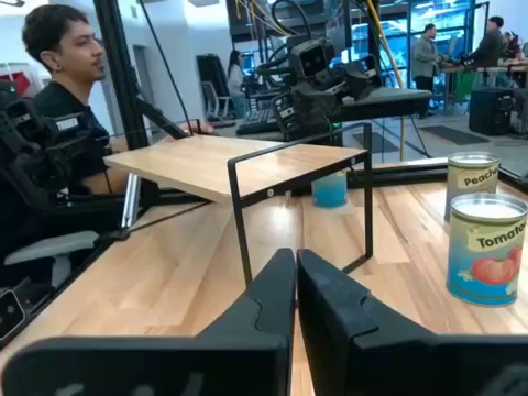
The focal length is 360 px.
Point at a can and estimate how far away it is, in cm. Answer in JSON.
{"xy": [488, 216], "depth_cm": 34.2}
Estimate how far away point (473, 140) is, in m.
4.543
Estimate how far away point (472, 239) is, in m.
0.347
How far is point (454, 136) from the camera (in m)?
4.795
